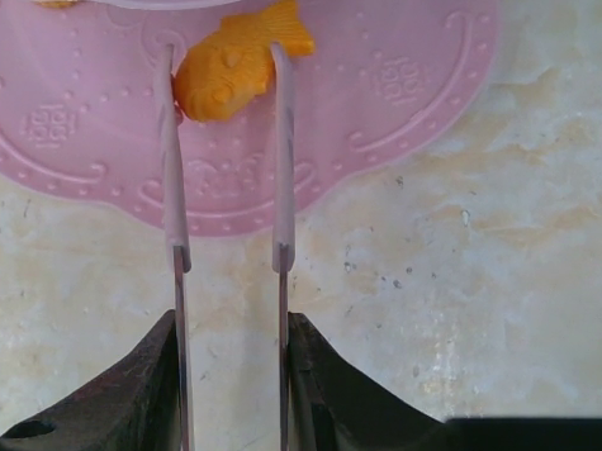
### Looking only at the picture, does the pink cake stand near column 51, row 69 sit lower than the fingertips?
Nope.

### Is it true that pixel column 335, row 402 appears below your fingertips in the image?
Yep.

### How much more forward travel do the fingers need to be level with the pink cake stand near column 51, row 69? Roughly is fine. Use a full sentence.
The fingertips would draw even with the pink cake stand near column 51, row 69 after a forward move of 0.14 m.

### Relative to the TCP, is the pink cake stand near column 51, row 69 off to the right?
Nope

